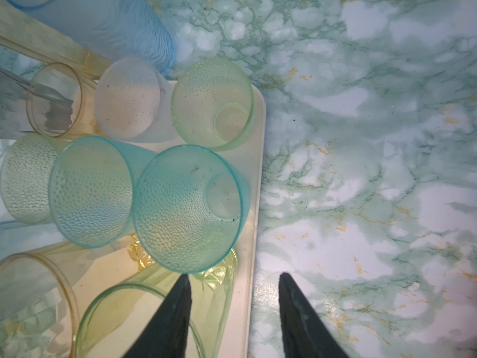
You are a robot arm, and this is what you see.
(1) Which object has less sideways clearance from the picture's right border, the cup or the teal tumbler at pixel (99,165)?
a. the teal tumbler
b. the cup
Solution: b.
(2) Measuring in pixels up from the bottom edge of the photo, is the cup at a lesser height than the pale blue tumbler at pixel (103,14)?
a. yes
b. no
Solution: a.
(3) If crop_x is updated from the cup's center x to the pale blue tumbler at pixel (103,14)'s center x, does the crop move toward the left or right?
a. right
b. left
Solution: b.
